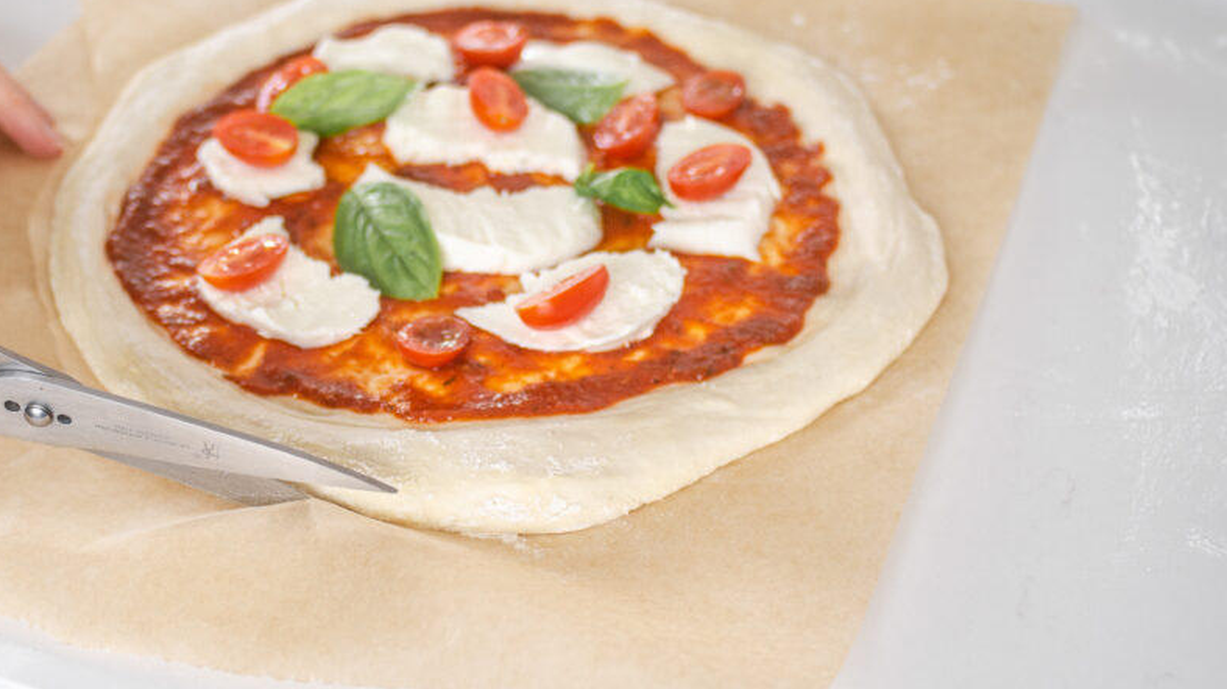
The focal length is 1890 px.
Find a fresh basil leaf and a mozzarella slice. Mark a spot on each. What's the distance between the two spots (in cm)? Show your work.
Fresh basil leaf: pixel (342, 100), depth ≈ 70.9 cm
Mozzarella slice: pixel (504, 223), depth ≈ 65.7 cm
Gap across the image ≈ 7.8 cm
Depth gap = 70.9 - 65.7 = 5.2 cm
Straight-line distance = √(gap across the image² + depth gap²) = √(7.8² + 5.2²) = 9.4 cm
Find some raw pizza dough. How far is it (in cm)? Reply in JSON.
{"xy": [521, 449], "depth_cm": 57.2}
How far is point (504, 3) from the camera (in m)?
0.783
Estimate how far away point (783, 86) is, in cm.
72.1
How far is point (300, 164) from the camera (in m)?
0.697
